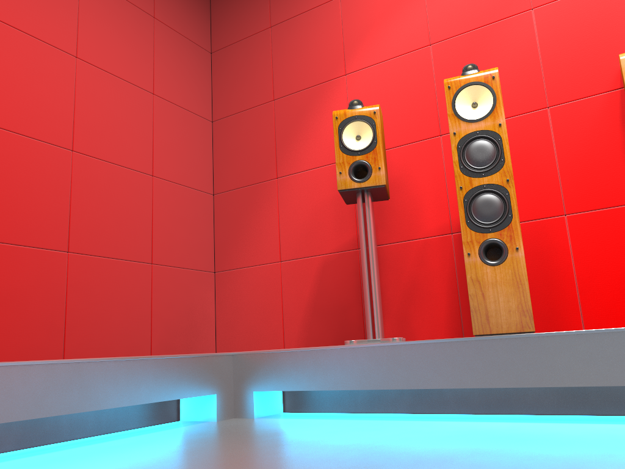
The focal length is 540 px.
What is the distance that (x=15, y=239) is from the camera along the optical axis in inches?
91.0

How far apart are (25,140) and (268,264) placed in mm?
1386

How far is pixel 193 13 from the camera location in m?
3.57

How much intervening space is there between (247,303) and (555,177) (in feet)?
5.83

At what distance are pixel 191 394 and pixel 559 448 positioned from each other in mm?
1247

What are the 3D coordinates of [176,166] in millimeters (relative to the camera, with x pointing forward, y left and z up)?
(3207, 808, 403)

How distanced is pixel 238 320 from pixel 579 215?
1894 mm

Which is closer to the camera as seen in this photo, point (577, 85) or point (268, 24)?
point (577, 85)

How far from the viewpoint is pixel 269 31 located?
3412 mm

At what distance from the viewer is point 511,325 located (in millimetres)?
1857

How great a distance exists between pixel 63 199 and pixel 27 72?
1.96 ft

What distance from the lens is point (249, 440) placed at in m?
1.53

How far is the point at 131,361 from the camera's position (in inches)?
69.0

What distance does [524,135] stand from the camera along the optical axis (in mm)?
2468

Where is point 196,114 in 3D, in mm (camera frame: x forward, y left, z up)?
(3438, 739, 762)

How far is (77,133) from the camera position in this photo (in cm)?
266

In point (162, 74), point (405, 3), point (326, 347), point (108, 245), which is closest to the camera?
point (326, 347)

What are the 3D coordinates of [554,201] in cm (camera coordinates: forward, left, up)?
(236, -105, 14)

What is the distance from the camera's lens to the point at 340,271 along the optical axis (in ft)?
9.42

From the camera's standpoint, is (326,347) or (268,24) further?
(268,24)

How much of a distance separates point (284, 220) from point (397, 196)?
704mm

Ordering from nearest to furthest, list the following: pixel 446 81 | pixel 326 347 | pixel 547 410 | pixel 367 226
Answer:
pixel 547 410 → pixel 326 347 → pixel 446 81 → pixel 367 226

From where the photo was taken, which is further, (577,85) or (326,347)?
(577,85)
